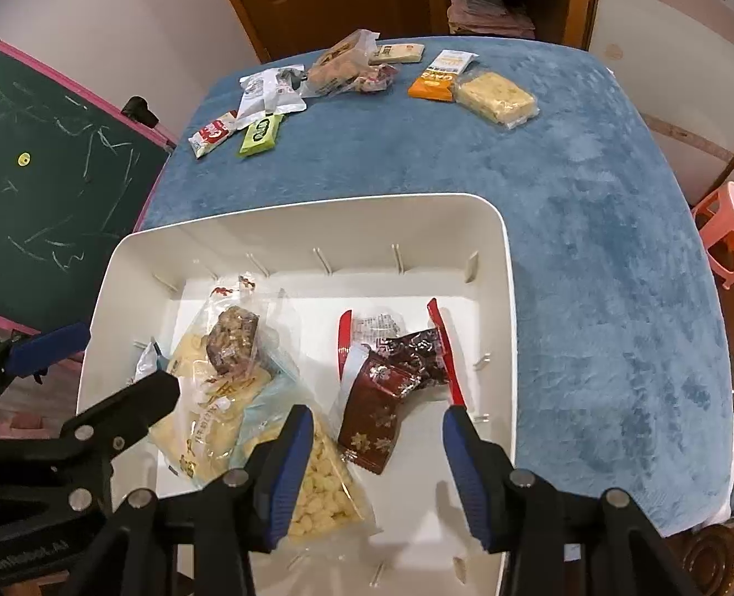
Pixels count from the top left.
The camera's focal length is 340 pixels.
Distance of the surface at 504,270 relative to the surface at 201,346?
I get 22.5 centimetres.
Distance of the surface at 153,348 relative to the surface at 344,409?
I get 18.0 centimetres.
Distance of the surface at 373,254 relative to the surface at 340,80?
I get 27.0 centimetres.
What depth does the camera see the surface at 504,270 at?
About 16.8 centimetres from the camera.
